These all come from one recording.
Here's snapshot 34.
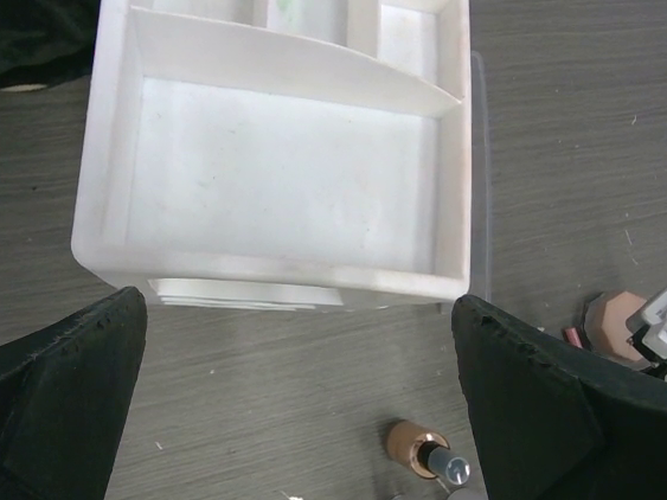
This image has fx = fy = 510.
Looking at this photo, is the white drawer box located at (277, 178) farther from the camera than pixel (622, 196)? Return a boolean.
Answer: False
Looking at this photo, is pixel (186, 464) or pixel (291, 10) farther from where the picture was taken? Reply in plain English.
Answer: Pixel (186, 464) is the farther one.
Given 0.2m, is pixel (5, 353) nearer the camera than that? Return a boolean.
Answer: True
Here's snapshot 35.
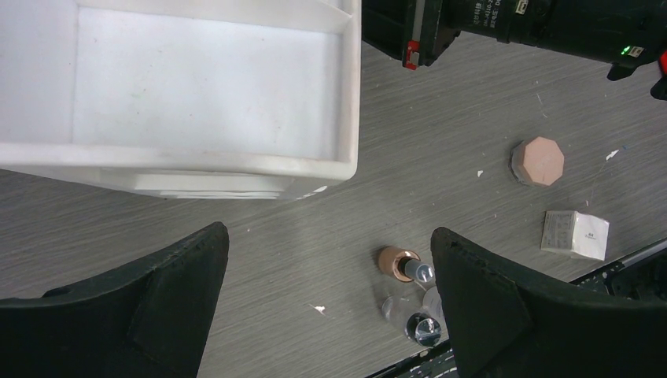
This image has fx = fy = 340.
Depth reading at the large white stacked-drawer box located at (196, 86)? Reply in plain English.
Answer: Somewhere near 0.201m.
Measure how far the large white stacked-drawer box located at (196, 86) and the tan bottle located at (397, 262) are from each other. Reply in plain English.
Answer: About 0.275m.
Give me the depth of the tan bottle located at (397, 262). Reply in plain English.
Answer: About 0.381m from the camera.
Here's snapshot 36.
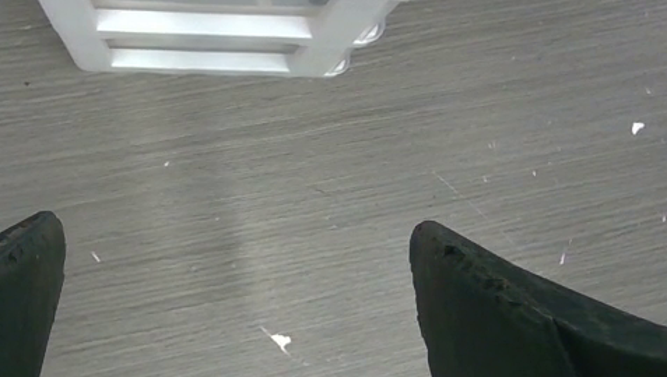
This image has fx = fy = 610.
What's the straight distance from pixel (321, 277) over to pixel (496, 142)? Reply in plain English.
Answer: Around 0.147m.
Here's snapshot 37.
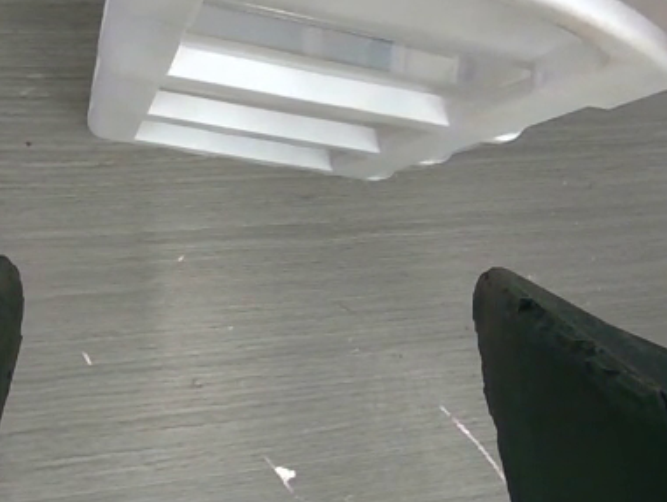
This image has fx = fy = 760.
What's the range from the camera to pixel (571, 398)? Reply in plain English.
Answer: I'd estimate 0.108m.
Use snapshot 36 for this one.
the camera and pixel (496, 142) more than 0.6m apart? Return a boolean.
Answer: False
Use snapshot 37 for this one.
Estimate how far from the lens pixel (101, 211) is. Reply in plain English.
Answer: Approximately 0.384m.
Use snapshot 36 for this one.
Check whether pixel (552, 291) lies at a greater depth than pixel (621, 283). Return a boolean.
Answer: False
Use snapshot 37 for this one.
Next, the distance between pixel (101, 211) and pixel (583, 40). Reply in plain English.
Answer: Best guess: 0.263m.
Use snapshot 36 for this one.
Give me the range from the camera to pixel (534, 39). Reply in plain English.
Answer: Approximately 0.429m.
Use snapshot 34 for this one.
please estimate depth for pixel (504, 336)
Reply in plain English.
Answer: It's about 0.111m away.
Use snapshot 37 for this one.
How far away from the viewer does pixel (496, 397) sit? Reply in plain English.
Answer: I'd estimate 0.140m.
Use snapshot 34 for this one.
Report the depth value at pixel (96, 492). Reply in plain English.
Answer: 0.111m or so.
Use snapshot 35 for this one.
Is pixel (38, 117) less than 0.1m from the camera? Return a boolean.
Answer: False
